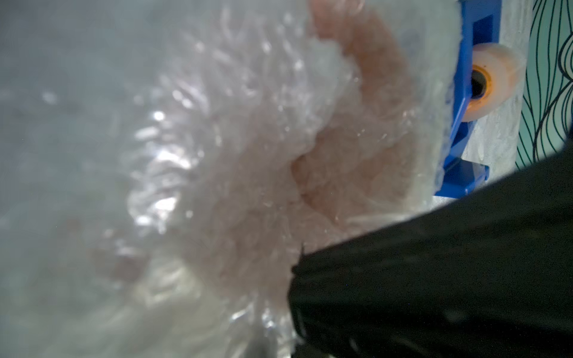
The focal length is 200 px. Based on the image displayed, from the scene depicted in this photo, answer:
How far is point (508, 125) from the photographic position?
0.35 meters

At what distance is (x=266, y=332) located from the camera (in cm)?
7.0

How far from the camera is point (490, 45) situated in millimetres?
142

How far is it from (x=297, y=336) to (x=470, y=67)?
0.19 meters

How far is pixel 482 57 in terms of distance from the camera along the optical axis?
14.1 centimetres

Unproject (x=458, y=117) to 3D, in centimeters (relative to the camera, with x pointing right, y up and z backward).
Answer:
(13.7, 4.7, -15.6)

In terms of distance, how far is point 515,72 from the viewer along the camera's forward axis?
0.14 meters

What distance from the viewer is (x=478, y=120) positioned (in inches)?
11.65

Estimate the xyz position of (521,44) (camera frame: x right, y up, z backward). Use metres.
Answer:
(0.378, 0.205, -0.318)

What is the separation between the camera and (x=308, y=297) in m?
0.06

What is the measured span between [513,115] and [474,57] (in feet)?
1.11

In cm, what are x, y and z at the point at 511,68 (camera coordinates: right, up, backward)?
(15.8, 7.3, -13.8)

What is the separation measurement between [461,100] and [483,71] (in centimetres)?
2.1

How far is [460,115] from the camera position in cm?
15.5

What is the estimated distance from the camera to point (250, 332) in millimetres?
66
